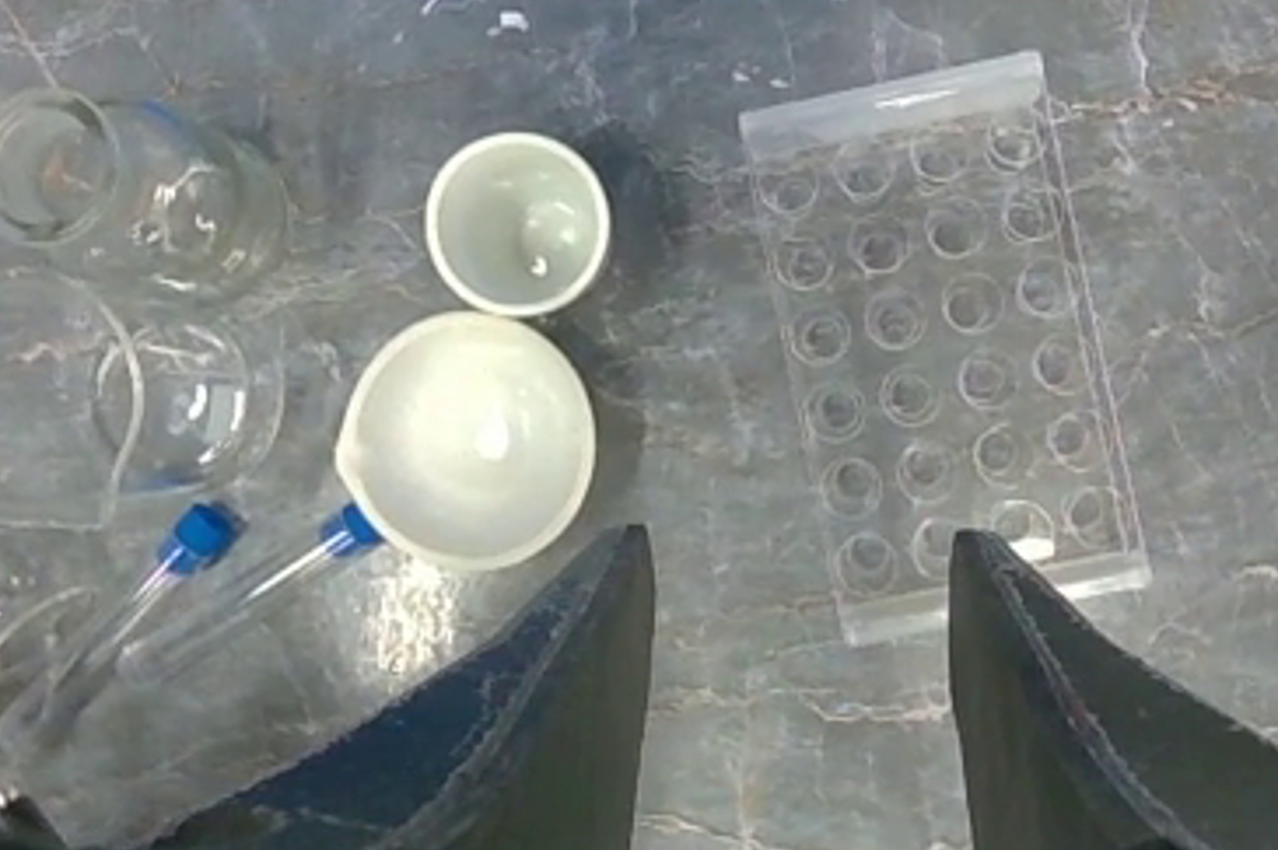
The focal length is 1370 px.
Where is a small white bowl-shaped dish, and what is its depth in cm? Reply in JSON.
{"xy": [467, 435], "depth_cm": 35.4}
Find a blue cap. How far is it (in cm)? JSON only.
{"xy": [204, 533], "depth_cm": 36.3}
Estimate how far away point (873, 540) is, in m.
0.363
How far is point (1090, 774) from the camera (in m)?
0.082
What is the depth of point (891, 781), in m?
0.360
